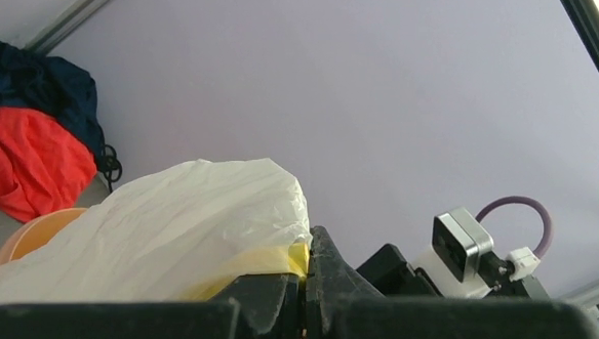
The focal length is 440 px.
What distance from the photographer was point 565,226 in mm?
852

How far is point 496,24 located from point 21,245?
791 millimetres

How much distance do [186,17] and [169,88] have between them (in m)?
0.143

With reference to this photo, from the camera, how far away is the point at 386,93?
33.25 inches

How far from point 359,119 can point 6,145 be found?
603mm

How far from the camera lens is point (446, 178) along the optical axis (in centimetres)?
86.4

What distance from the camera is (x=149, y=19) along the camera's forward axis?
875 mm

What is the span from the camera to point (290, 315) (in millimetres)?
75

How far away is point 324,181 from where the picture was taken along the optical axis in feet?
2.961

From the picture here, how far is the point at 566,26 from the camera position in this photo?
773 mm

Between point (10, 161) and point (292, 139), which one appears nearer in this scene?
point (10, 161)

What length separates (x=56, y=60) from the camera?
2.869 ft

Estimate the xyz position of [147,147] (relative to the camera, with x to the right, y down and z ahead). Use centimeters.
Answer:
(-32.1, -4.5, 94.2)

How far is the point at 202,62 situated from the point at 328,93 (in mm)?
257

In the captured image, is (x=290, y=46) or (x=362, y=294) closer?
(x=362, y=294)

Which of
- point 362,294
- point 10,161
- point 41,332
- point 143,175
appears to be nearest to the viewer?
point 41,332

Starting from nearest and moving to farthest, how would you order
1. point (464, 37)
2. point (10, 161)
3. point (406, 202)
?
point (10, 161) < point (464, 37) < point (406, 202)

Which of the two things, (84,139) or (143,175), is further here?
(143,175)

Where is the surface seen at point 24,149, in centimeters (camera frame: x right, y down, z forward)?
(-44.3, -3.3, 71.7)

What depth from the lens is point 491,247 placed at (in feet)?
0.999

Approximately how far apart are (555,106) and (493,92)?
0.115 meters

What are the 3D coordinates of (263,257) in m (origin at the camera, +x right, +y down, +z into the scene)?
(-0.009, 0.021, 0.105)

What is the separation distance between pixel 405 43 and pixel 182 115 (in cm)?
46.4
